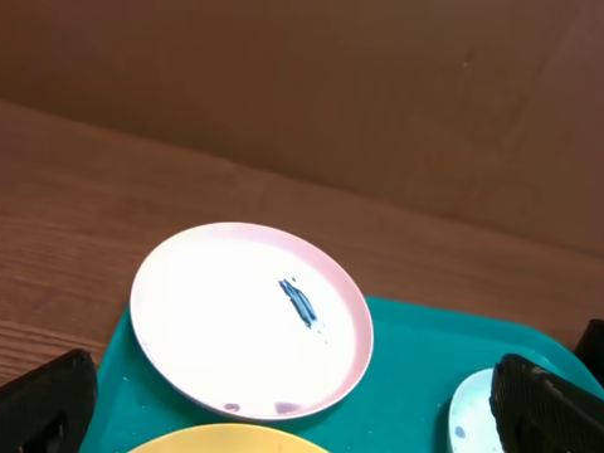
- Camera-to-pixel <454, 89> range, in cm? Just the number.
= 55.1
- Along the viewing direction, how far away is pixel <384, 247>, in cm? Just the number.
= 50.7
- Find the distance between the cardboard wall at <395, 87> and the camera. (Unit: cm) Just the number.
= 55.1
